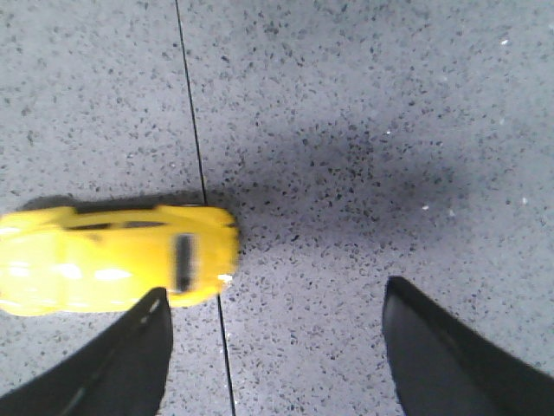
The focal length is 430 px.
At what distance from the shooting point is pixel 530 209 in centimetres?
22.5

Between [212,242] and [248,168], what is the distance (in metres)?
0.042

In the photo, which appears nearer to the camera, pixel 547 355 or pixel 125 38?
pixel 125 38

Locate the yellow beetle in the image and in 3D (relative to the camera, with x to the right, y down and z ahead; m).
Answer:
(113, 255), at (-0.070, 0.025, 0.188)

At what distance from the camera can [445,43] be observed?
0.213 m

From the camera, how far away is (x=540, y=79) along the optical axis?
0.218 m

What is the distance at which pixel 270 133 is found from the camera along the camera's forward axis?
0.211 m

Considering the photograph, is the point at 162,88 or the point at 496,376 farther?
the point at 162,88

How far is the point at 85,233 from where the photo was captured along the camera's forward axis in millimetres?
189

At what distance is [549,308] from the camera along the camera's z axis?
9.08 inches

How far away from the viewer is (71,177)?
20.6 centimetres

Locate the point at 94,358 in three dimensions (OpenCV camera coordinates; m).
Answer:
(-0.033, 0.029, 0.079)

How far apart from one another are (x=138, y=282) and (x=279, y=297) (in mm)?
71

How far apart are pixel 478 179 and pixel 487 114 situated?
33mm

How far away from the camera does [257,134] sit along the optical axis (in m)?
0.211

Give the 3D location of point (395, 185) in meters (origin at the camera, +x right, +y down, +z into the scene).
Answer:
(0.062, -0.006, 0.218)

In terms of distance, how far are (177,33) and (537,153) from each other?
0.191 metres

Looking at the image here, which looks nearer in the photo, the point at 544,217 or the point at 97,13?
the point at 97,13
